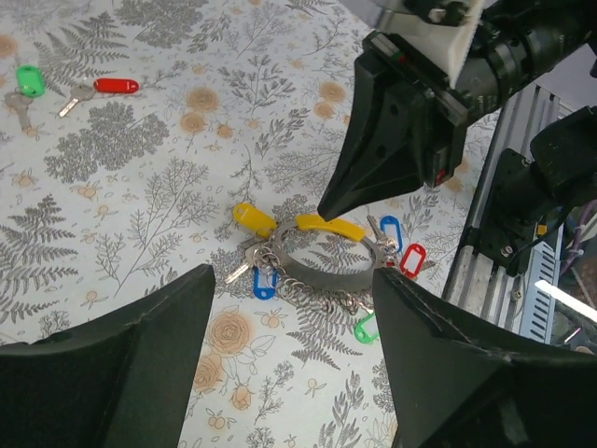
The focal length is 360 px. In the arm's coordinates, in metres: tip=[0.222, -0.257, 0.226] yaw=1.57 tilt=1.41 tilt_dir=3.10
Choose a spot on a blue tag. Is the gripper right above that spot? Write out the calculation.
Blue tag: at (264, 279)
Going straight down, the gripper lands at: (238, 363)
Gap right in the image ≈ 0.018 m
Gap up in the image ≈ 0.081 m
Image right, in the arm's axes = (cos(yaw), sin(yaw)) = (cos(1.57), sin(1.57)) = (0.001, 1.000)
Image up, in the arm's axes = (-sin(yaw), cos(yaw)) = (-1.000, 0.001)
Move = gap right × image right + gap up × image up = 0.018 × (0.001, 1.000) + 0.081 × (-1.000, 0.001) = (-0.081, 0.018) m
Goal = tip + move = (0.222, -0.257) + (-0.081, 0.018) = (0.141, -0.239) m
Length of the move = √((-0.081)² + 0.018²) = 0.083 m
Lined up (within 0.02 m)? 0.083 ≥ 0.02, so no
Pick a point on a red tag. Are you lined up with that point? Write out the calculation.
Red tag: at (415, 254)
Going straight down, the gripper lands at: (238, 363)
Gap right in the image ≈ 0.194 m
Gap up in the image ≈ 0.128 m
Image right, in the arm's axes = (cos(yaw), sin(yaw)) = (cos(1.57), sin(1.57)) = (0.001, 1.000)
Image up, in the arm's axes = (-sin(yaw), cos(yaw)) = (-1.000, 0.001)
Move = gap right × image right + gap up × image up = 0.194 × (0.001, 1.000) + 0.128 × (-1.000, 0.001) = (-0.128, 0.194) m
Goal = tip + move = (0.222, -0.257) + (-0.128, 0.194) = (0.094, -0.063) m
Length of the move = √((-0.128)² + 0.194²) = 0.232 m
Lined up (within 0.02 m)? 0.232 ≥ 0.02, so no
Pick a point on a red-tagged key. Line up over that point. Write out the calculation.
Red-tagged key: at (104, 84)
Going straight down, the gripper lands at: (238, 363)
Gap right in the image ≈ -0.184 m
Gap up in the image ≈ 0.300 m
Image right, in the arm's axes = (cos(yaw), sin(yaw)) = (cos(1.57), sin(1.57)) = (0.001, 1.000)
Image up, in the arm's axes = (-sin(yaw), cos(yaw)) = (-1.000, 0.001)
Move = gap right × image right + gap up × image up = -0.184 × (0.001, 1.000) + 0.300 × (-1.000, 0.001) = (-0.300, -0.184) m
Goal = tip + move = (0.222, -0.257) + (-0.300, -0.184) = (-0.078, -0.441) m
Length of the move = √((-0.300)² + (-0.184)²) = 0.352 m
Lined up already (within 0.02 m)? 0.352 ≥ 0.02, so no
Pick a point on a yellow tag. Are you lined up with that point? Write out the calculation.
Yellow tag: at (247, 215)
Going straight down, the gripper lands at: (238, 363)
Gap right in the image ≈ -0.005 m (measured parallel to the ground, though from here the point appears right of the landing spot)
Gap up in the image ≈ 0.145 m
Image right, in the arm's axes = (cos(yaw), sin(yaw)) = (cos(1.57), sin(1.57)) = (0.001, 1.000)
Image up, in the arm's axes = (-sin(yaw), cos(yaw)) = (-1.000, 0.001)
Move = gap right × image right + gap up × image up = -0.005 × (0.001, 1.000) + 0.145 × (-1.000, 0.001) = (-0.145, -0.005) m
Goal = tip + move = (0.222, -0.257) + (-0.145, -0.005) = (0.077, -0.262) m
Length of the move = √((-0.145)² + (-0.005)²) = 0.145 m
Lined up (within 0.02 m)? 0.145 ≥ 0.02, so no
